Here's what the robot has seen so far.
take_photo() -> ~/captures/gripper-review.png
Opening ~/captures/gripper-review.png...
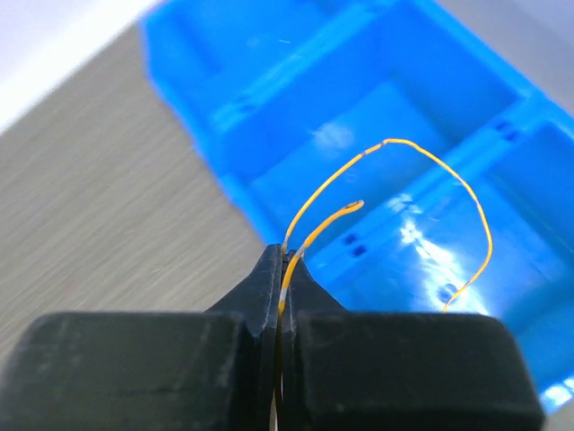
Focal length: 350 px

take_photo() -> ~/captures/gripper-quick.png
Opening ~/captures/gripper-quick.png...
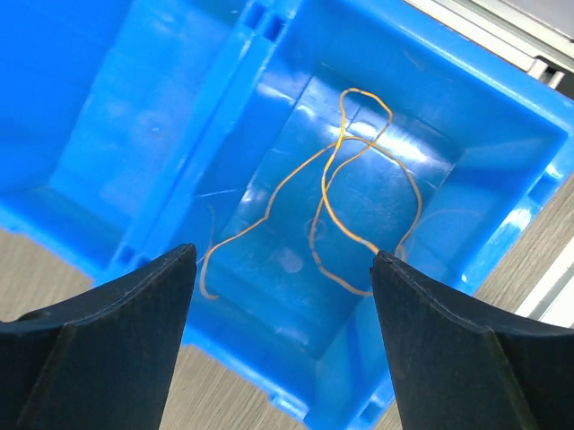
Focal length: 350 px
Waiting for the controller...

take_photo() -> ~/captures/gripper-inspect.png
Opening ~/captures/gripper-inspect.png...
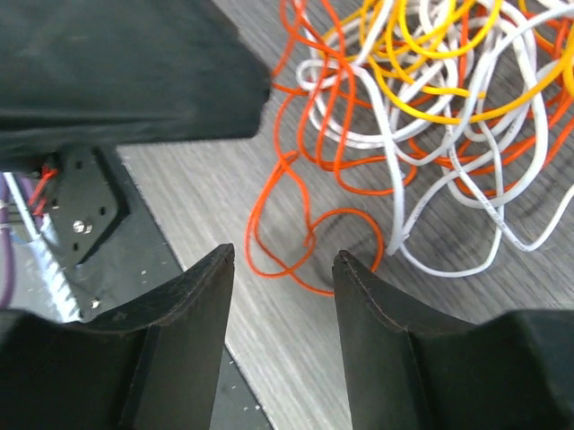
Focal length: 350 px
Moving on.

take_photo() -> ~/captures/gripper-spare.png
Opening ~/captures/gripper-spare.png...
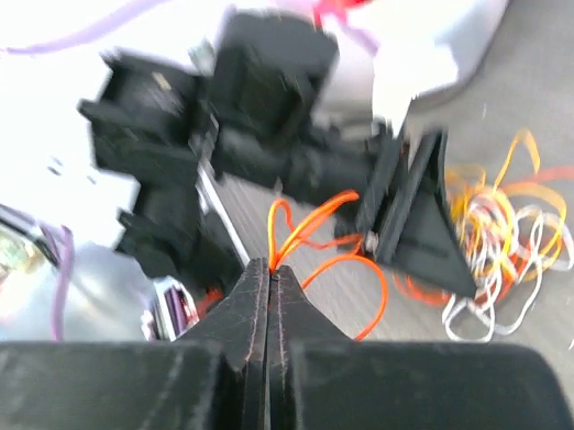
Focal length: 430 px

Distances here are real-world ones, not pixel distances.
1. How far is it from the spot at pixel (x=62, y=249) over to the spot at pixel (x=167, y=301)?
~28.4 centimetres
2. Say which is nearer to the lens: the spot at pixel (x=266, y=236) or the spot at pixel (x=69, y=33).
The spot at pixel (x=266, y=236), it seems.
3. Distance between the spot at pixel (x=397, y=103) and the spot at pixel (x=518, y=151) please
~15.8 centimetres
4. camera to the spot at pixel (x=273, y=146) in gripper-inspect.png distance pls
Approximately 17.2 centimetres.
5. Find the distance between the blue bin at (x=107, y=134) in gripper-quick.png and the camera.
I'd estimate 29.0 centimetres.
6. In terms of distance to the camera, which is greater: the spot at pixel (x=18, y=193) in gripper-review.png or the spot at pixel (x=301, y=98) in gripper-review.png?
It's the spot at pixel (x=18, y=193) in gripper-review.png.
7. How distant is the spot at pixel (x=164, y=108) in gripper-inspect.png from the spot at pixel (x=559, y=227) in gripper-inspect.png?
Around 13.0 centimetres.
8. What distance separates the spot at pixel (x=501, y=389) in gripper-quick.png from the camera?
About 6.2 centimetres from the camera.
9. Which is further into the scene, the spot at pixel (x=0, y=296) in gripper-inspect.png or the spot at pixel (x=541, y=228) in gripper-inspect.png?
I think the spot at pixel (x=0, y=296) in gripper-inspect.png.
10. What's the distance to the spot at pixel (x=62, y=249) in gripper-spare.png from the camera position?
Estimated at 68.5 centimetres.
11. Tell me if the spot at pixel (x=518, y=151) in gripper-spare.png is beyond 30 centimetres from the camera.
yes
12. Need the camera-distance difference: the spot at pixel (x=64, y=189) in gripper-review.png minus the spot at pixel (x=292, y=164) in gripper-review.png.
That's about 6.8 centimetres.
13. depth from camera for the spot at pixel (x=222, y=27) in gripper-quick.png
Somewhere near 26.8 centimetres.
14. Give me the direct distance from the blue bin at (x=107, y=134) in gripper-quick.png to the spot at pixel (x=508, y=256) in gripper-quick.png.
Straight line: 33.4 centimetres.
